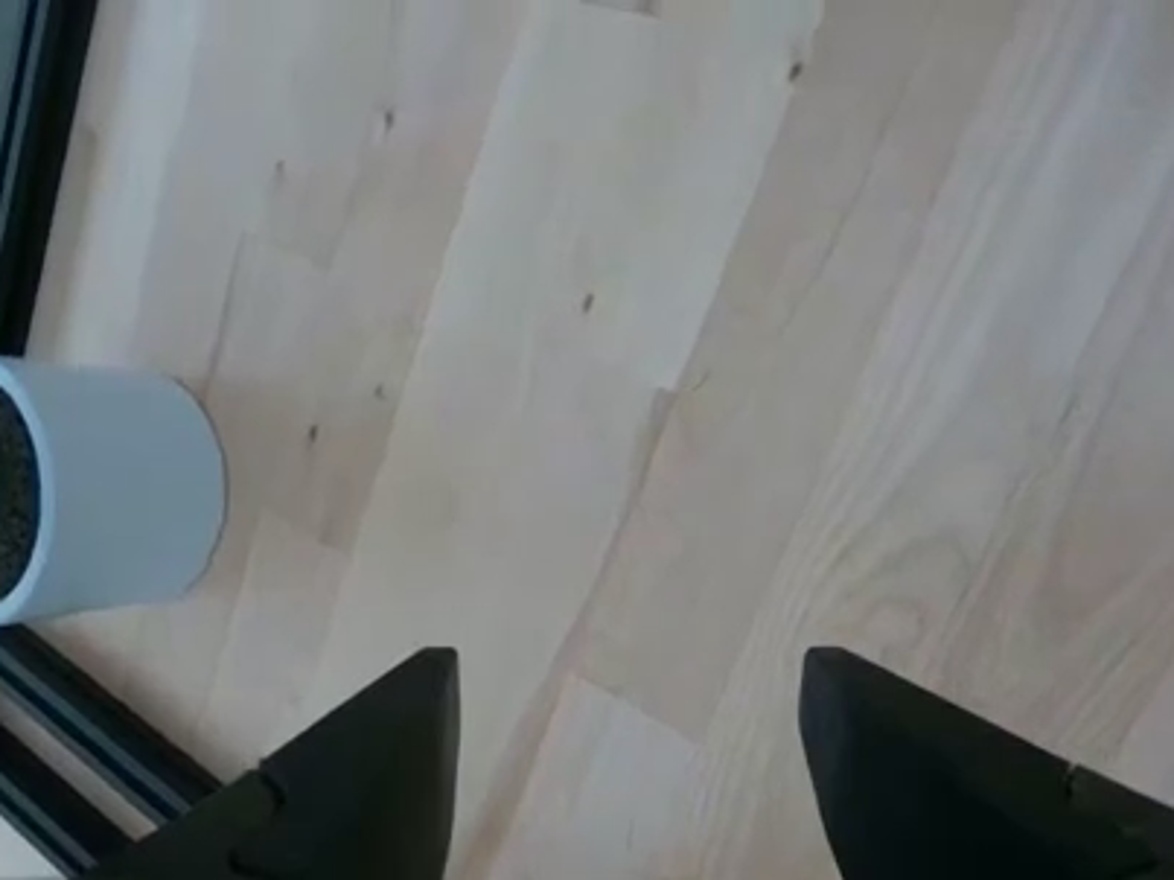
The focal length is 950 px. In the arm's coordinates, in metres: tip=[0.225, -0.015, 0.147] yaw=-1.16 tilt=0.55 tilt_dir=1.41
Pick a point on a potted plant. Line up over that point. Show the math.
Potted plant: pixel (36, 485)
Spot straight below the gripper: (868, 568)
Offset right in the picture ≈ -0.256 m
Offset up in the picture ≈ 0.023 m
Picture right, in the arm's axes = (cos(yaw), sin(yaw)) = (cos(-1.16), sin(-1.16)) = (0.399, -0.917)
Picture up, in the arm's axes = (-sin(yaw), cos(yaw)) = (0.917, 0.399)
Move = offset right · picture right + offset up · picture up = -0.256 · (0.399, -0.917) + 0.023 · (0.917, 0.399) = (-0.081, 0.244) m
Target = tip + move = (0.225, -0.015) + (-0.081, 0.244) = (0.144, 0.229) m
Distance to move = √((-0.081)² + 0.244²) = 0.257 m
Lined up to begin with (within 0.02 m)? 0.257 ≥ 0.02, so no
